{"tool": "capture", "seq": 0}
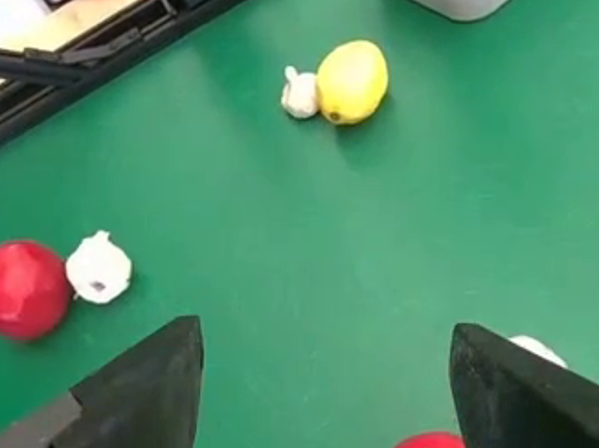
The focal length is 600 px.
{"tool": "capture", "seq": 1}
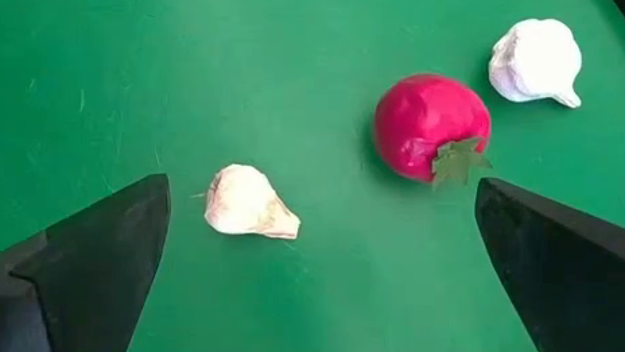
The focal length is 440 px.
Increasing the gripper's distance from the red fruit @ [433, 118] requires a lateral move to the left.
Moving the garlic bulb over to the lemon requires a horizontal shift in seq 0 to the right.
